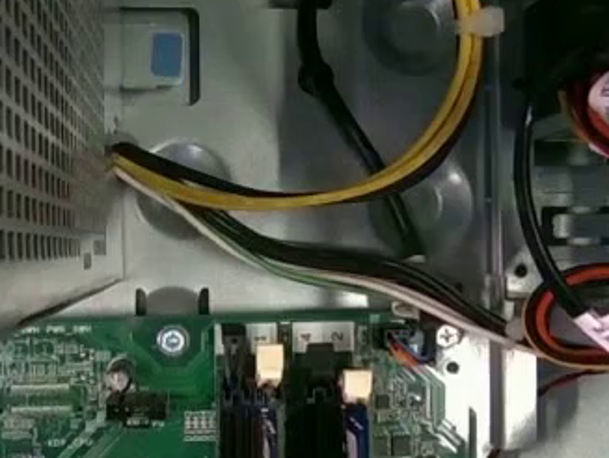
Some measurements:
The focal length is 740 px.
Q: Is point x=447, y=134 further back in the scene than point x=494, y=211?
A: nope
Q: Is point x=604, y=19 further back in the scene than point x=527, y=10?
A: nope
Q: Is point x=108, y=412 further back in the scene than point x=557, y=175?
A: nope
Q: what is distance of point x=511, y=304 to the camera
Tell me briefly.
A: 20.7 centimetres or so.
